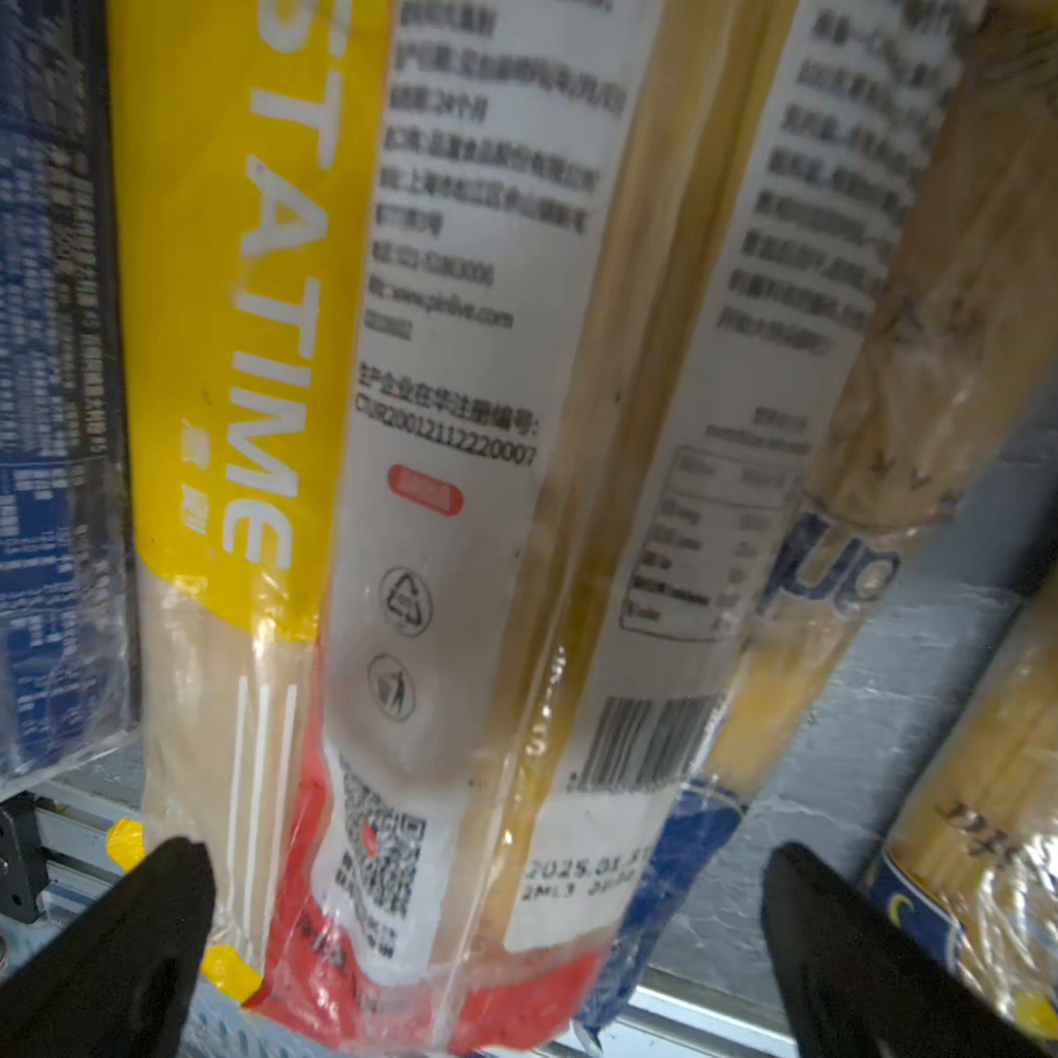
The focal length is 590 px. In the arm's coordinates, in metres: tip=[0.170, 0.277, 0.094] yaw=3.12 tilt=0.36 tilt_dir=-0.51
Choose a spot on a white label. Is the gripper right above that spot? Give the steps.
White label: at (867, 75)
Going straight down, the gripper lands at: (500, 815)
Error right in the image: about 0.043 m
Error up in the image: about 0.104 m
Image right, in the arm's axes = (cos(yaw), sin(yaw)) = (cos(3.12), sin(3.12)) = (-1.000, 0.022)
Image up, in the arm's axes = (-sin(yaw), cos(yaw)) = (-0.022, -1.000)
Move = error right * image right + error up * image up = 0.043 * (-1.000, 0.022) + 0.104 * (-0.022, -1.000) = (-0.045, -0.103) m
Goal = tip + move = (0.170, 0.277) + (-0.045, -0.103) = (0.125, 0.174) m
Distance to move = sqrt((-0.045)^2 + (-0.103)^2) = 0.112 m
Lined up (within 0.02 m)? 0.112 >= 0.02, so no
